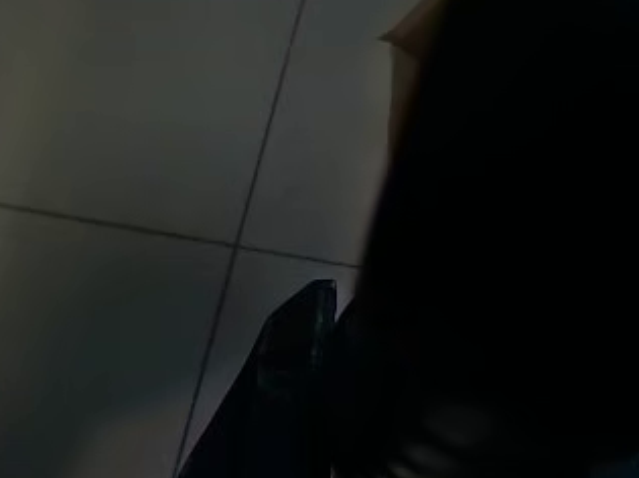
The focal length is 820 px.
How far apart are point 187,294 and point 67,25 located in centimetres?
35.2

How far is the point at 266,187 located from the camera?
841 mm

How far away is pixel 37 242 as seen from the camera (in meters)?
0.837

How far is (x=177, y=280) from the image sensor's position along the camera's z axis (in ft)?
2.676

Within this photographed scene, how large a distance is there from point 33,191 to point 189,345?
0.778 feet

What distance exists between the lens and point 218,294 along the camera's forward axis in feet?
2.652

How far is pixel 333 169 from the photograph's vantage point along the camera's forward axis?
843 mm

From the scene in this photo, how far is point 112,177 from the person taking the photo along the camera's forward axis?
85.5cm

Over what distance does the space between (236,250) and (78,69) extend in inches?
11.03

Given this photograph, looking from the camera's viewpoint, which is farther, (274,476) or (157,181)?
(157,181)

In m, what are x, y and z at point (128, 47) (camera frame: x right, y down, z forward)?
(-0.212, -0.215, 0.904)

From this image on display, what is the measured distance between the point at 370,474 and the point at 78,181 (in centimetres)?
82.3

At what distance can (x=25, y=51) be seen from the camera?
909mm

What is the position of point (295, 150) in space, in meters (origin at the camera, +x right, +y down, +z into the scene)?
(-0.025, -0.094, 0.853)

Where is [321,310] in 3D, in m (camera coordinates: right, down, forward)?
(0.000, 0.008, 0.096)

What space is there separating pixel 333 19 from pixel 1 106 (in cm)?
37.6

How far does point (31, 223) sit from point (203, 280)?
192 mm

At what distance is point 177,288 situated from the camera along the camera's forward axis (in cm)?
81.4

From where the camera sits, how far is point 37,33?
3.007ft
